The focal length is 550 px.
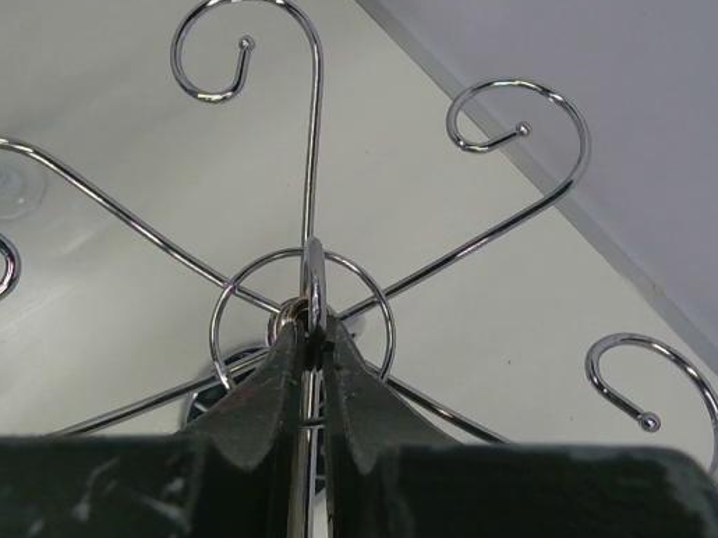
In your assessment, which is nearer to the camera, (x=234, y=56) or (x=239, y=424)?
(x=239, y=424)

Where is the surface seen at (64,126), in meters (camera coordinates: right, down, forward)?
(-0.281, -0.137, 0.503)

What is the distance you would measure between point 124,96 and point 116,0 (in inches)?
4.71

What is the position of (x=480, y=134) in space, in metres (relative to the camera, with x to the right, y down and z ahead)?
(0.132, -0.148, 0.603)

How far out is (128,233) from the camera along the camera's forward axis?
487 millimetres

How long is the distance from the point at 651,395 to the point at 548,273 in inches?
6.04

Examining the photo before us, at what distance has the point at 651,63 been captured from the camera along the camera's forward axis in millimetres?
457

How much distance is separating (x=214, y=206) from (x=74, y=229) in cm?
12.6

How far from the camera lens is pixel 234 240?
1.661ft

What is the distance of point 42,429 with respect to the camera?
426 mm

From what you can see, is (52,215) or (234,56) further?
(234,56)

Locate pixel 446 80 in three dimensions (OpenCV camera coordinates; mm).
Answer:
(99, -213, 616)

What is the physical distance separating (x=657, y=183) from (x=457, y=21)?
0.849ft

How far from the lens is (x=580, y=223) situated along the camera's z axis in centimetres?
59.7

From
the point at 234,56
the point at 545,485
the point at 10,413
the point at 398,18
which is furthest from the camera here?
the point at 398,18

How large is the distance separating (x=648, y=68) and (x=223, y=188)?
15.24 inches

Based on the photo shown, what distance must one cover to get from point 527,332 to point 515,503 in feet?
1.756

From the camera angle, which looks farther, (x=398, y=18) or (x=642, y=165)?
(x=398, y=18)

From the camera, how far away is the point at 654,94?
471 millimetres

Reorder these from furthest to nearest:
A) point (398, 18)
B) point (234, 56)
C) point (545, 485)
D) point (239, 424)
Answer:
point (398, 18) → point (234, 56) → point (239, 424) → point (545, 485)

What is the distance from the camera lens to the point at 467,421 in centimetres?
49.9

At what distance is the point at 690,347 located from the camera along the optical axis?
0.579 meters

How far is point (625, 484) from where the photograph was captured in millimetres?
33
